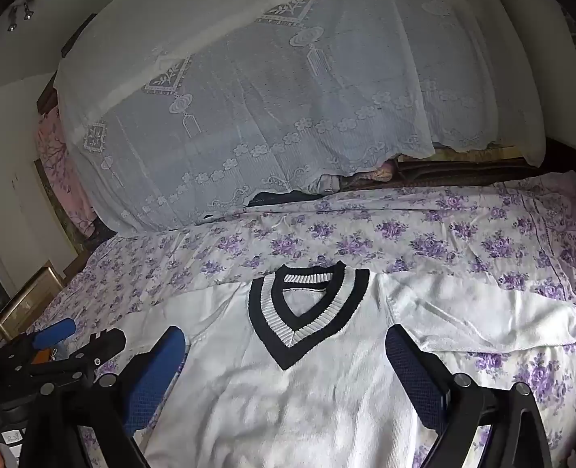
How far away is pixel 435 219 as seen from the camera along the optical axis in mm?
454

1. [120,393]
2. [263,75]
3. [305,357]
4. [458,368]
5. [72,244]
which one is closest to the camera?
[120,393]

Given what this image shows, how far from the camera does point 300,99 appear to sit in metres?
0.620

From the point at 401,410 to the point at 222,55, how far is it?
2.938ft

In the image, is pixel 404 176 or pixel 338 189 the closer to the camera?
pixel 404 176

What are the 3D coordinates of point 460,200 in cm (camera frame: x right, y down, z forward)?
(37.2, -8.2, 44.3)

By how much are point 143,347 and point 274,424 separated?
303mm

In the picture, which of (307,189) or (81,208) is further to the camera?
(81,208)

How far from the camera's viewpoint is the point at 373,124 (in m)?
0.582

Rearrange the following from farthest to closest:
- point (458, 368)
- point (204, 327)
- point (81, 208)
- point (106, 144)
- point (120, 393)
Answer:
1. point (81, 208)
2. point (106, 144)
3. point (204, 327)
4. point (458, 368)
5. point (120, 393)

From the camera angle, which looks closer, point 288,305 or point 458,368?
point 458,368

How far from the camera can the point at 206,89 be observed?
66.0 centimetres

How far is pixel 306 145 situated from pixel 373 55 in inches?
12.91

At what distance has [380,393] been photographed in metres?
0.226

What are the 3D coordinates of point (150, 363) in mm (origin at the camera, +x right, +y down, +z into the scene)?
(-54, 49, 76)

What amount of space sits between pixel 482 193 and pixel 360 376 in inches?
18.53

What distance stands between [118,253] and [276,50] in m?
0.985

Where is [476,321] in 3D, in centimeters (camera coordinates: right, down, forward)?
(26.1, 11.3, 25.6)

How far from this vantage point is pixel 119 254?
0.901 m

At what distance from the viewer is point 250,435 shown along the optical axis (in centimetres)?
21.5

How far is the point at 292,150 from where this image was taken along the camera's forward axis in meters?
0.708

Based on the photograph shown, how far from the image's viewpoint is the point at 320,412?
225 millimetres

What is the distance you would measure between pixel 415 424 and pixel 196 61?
0.962 meters
